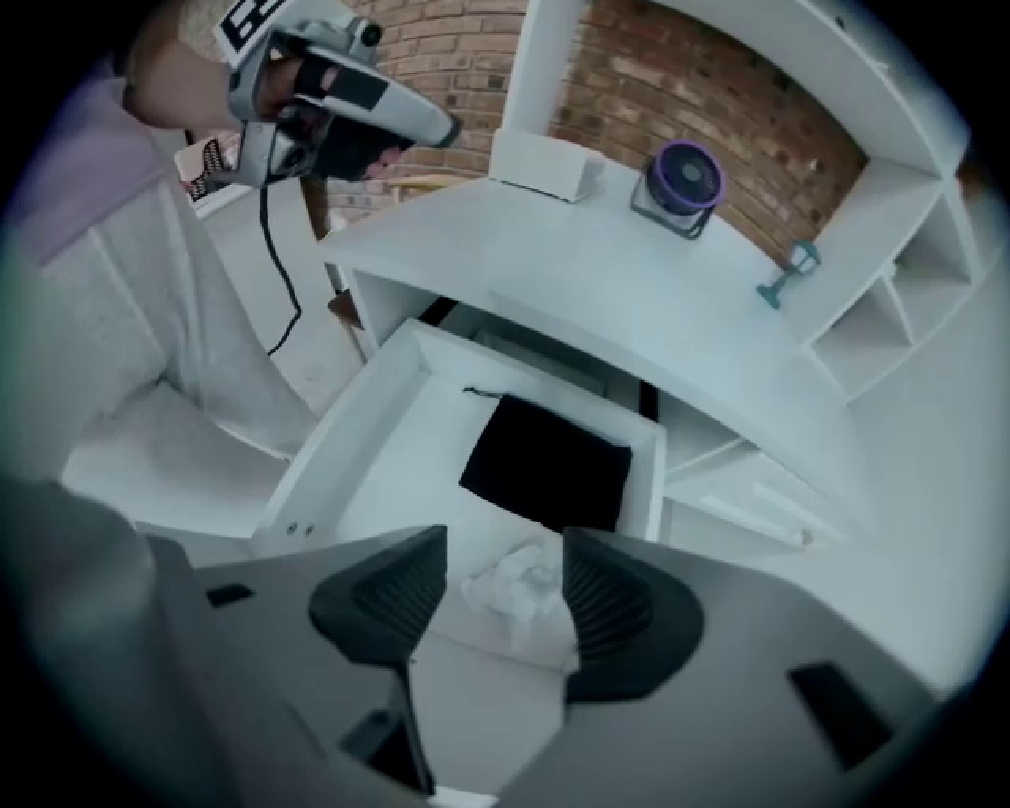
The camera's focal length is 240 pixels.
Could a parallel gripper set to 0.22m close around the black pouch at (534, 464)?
yes
